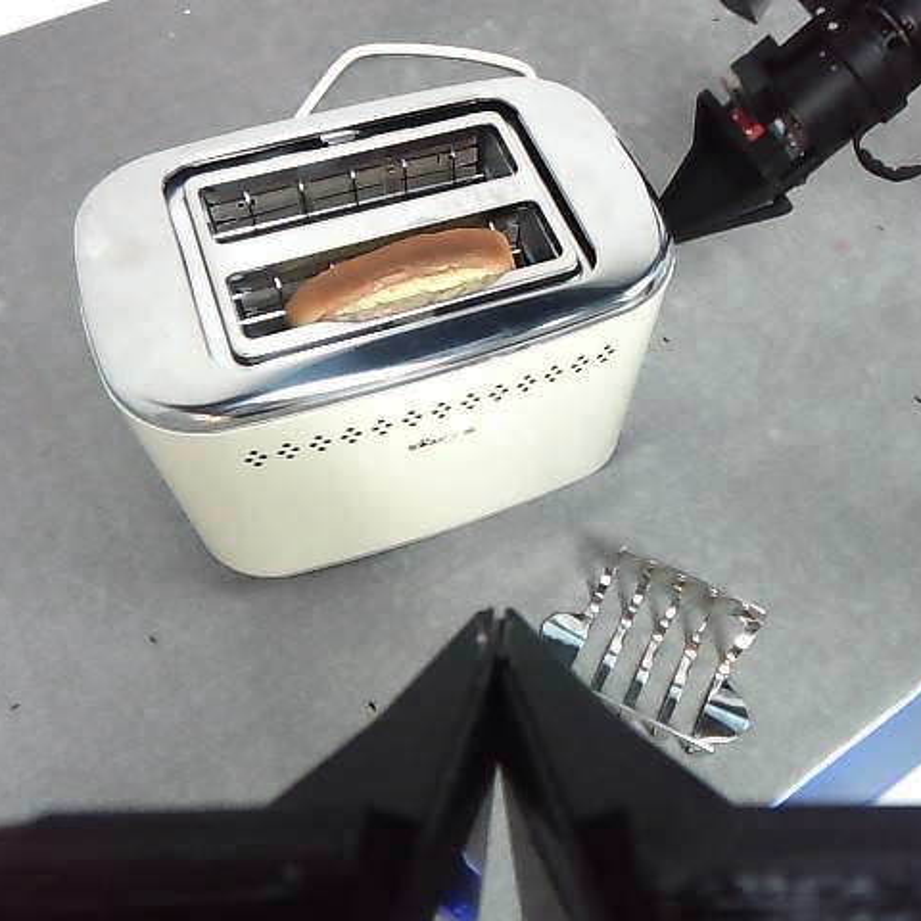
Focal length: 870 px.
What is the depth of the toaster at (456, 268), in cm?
37.2
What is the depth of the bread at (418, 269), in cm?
36.6
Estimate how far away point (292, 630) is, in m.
0.472
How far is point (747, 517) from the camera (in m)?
0.516
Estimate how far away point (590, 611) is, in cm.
48.3
